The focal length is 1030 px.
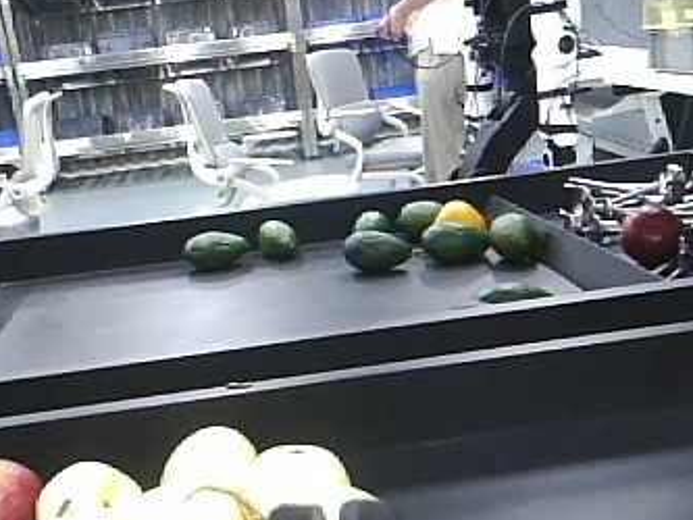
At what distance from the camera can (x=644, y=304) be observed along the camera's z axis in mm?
985

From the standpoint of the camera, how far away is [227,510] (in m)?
0.67

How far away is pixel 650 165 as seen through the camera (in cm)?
168.8

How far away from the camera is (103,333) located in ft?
4.22

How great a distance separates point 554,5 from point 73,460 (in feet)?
6.03

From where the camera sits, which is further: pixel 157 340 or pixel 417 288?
pixel 417 288

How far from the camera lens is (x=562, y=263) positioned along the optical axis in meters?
1.34

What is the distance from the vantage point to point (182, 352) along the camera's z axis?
957 millimetres

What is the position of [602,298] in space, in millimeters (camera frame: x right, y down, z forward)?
(242, 37, 982)

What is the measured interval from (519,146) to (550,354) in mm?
1751

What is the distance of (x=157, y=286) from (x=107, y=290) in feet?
0.26

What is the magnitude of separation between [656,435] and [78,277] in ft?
3.34

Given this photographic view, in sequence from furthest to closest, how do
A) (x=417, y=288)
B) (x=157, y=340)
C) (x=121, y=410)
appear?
(x=417, y=288)
(x=157, y=340)
(x=121, y=410)

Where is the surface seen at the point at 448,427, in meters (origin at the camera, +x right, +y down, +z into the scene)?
(0.087, 0.144, 0.874)

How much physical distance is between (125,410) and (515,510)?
1.065 ft

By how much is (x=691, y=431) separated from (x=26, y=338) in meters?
0.83

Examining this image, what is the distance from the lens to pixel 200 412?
84.6 centimetres

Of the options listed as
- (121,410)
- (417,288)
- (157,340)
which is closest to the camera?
(121,410)

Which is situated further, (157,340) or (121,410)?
(157,340)

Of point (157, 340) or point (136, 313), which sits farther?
point (136, 313)

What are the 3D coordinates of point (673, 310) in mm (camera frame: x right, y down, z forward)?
(310, 49, 986)

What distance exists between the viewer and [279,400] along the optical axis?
2.791 ft

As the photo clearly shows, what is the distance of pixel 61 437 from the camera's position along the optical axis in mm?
839
